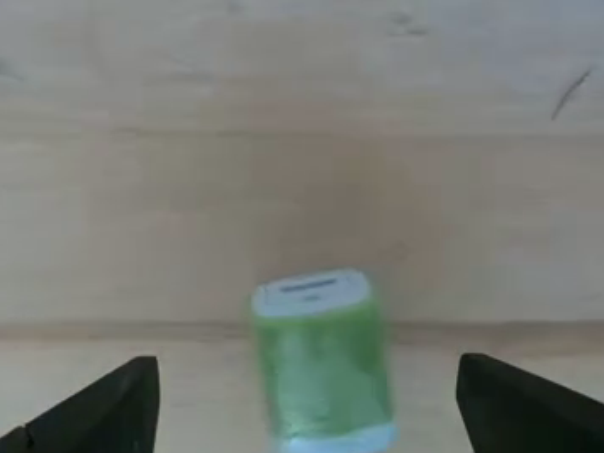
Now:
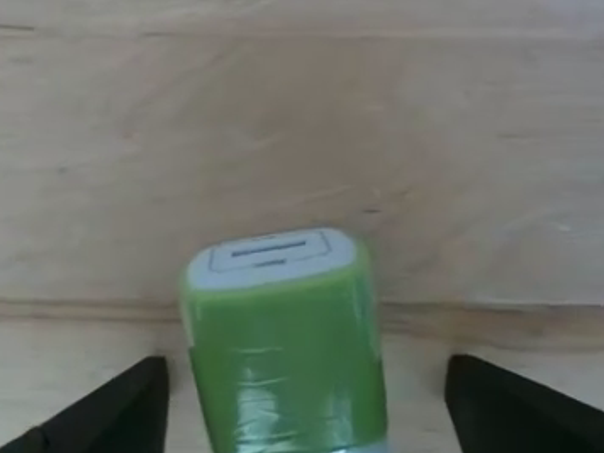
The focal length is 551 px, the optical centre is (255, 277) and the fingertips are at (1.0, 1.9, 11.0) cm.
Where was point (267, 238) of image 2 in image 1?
[303, 278]
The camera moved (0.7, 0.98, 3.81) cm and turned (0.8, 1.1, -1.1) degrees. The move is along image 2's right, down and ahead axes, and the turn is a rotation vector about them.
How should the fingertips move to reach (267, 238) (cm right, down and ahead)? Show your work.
Match in image 1: (303, 278)
Lens distortion: small
Corrected for the turn = (303, 278) rotated by (-0.8, -1.1, 1.1) degrees = (292, 287)
Parallax in y = 287 - 238 = 49 px
Pixels from centre = 287 - 277 = 10 px
Depth = (focal length * move down - pixels from centre * move ahead) / parallax = (551 * 0.98 - 10 * 3.81) / 49 = (539.98 - 38.1) / 49 = 501.88 / 49 = 10.2 cm
Right of the camera = (x - centre x) * depth / focal length = (267 - 255) * 10.2 / 551 = 0.2 cm
Down from the camera = (y - centre y) * depth / focal length = (238 - 277) * 10.2 / 551 = -0.7 cm
From the fingertips = (right, down, depth) - fingertips = (0.2, -0.7, 10.2) - (1.0, 1.9, 11.0) = (-0.8, -2.6, -0.8) cm
Is that point where the fingertips would close? no
